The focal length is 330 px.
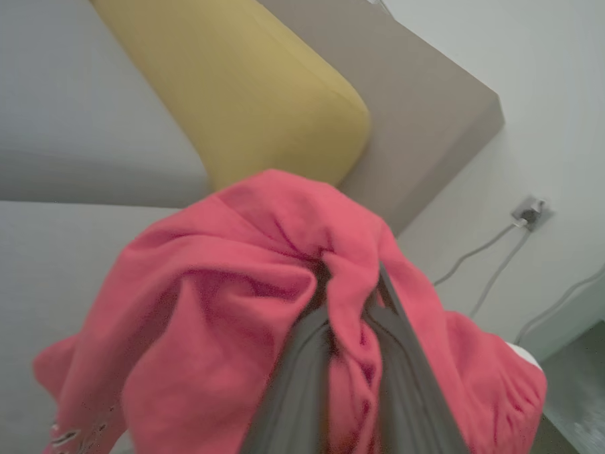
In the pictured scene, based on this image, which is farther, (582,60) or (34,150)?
(582,60)

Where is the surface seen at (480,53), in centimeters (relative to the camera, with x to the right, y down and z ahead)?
(54.3, -53.6, 94.0)

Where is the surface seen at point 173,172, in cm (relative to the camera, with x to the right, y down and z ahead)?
(-26.1, -11.1, 71.2)

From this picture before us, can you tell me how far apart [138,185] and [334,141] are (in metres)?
0.423

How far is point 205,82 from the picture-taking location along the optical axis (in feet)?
3.028

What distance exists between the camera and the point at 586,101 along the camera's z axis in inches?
31.08

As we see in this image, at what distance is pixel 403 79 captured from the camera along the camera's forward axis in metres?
0.901

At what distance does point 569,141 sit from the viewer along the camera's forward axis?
82.0 centimetres

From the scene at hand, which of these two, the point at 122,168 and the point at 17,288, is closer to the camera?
the point at 17,288

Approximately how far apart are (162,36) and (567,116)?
1.222 meters

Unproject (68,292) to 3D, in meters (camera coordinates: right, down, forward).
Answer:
(-0.225, 0.064, 0.339)

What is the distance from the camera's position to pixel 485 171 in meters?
0.932

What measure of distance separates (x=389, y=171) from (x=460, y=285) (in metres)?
0.447

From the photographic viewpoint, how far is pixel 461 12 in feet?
3.160

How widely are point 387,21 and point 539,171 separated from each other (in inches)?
24.40

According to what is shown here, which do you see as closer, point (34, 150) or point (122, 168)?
point (34, 150)

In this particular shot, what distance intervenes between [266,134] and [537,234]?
808 millimetres

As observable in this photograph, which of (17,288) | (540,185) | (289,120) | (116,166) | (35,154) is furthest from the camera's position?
(540,185)

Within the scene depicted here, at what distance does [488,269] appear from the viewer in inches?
37.25

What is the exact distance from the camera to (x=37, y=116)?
564mm

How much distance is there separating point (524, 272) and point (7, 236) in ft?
3.612

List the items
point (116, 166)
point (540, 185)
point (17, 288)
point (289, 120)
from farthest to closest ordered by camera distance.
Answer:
point (540, 185)
point (289, 120)
point (116, 166)
point (17, 288)

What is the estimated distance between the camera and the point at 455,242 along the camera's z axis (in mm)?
984
